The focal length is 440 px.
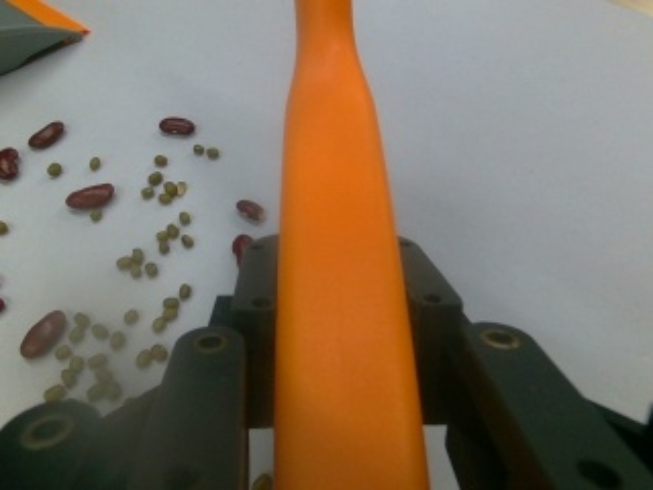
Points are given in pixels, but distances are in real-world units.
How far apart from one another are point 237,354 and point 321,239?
2.4cm

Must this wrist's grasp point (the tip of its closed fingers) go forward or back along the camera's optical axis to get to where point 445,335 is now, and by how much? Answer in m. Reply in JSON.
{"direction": "back", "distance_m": 0.031}

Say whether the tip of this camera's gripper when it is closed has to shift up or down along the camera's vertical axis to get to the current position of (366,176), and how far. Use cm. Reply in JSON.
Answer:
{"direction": "up", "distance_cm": 2.1}

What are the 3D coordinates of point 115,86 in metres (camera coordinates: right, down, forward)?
(-0.098, -0.073, 0.196)

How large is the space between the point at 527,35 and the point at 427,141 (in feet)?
0.337

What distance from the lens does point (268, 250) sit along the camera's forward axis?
0.329ft

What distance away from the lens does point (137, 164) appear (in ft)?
0.566

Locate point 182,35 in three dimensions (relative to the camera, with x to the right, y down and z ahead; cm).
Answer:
(-7.4, -10.7, 22.0)

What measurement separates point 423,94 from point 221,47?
0.102 meters

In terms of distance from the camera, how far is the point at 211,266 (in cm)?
15.1

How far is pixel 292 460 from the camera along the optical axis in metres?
0.062

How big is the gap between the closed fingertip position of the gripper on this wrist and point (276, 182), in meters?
0.072

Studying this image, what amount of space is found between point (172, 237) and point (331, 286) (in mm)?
98

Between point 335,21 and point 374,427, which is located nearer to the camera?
point 374,427

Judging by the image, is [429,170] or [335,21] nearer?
[335,21]

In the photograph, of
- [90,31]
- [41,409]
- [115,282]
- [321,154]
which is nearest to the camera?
[41,409]

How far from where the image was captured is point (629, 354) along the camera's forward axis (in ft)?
0.489

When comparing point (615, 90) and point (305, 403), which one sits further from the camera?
point (615, 90)

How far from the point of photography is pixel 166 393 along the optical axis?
0.060 m

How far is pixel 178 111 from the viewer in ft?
0.625

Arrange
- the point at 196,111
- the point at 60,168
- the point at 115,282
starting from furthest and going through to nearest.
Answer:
the point at 196,111
the point at 60,168
the point at 115,282

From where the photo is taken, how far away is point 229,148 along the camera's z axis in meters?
0.181

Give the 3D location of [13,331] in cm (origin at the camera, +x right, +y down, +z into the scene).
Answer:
(-10.0, 2.8, 13.1)

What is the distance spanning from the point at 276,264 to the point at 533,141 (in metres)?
0.152

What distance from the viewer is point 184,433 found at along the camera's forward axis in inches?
2.08

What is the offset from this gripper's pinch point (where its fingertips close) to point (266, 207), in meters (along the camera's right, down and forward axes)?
(-0.022, -0.023, 0.054)
